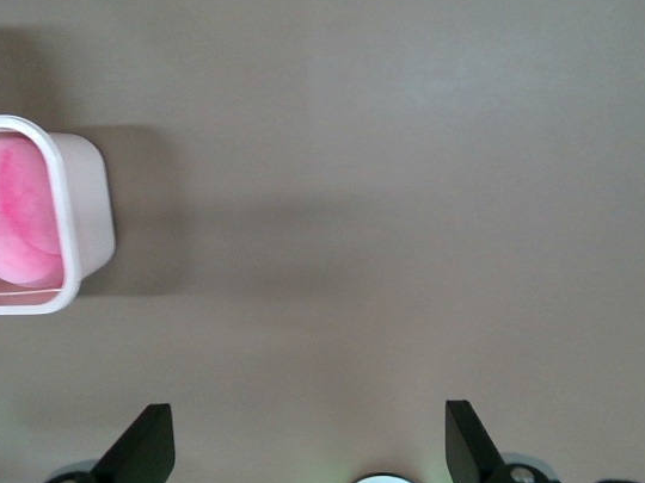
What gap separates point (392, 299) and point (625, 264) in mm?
324

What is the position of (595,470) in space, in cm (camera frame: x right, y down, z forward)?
(42.3, 35.5, 69.2)

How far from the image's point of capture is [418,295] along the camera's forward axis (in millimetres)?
661

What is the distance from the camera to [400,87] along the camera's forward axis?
1.961 ft

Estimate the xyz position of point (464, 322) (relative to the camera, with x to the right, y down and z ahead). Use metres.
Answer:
(0.206, 0.118, 0.662)

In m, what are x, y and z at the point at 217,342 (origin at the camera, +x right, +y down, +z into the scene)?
(-0.160, 0.156, 0.718)

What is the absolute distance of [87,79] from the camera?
64.5 centimetres

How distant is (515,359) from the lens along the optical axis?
666 mm

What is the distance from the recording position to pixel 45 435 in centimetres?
80.0

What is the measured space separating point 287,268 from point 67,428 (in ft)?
1.588

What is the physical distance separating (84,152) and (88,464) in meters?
0.535

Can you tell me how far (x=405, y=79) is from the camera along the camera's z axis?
595 millimetres

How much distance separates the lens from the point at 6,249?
0.559 meters

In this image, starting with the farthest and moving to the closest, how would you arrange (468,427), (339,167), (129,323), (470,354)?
1. (129,323)
2. (470,354)
3. (339,167)
4. (468,427)

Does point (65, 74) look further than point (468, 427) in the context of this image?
Yes

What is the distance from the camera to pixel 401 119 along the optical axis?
0.607 m

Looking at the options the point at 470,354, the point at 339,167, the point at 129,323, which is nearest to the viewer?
the point at 339,167

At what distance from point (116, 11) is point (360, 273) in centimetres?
48.3

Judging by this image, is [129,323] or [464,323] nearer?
[464,323]

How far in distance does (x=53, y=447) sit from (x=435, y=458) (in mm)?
646

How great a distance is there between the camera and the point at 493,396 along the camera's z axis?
684 millimetres

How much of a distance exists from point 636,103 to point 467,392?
459 millimetres

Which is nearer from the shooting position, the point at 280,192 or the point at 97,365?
the point at 280,192
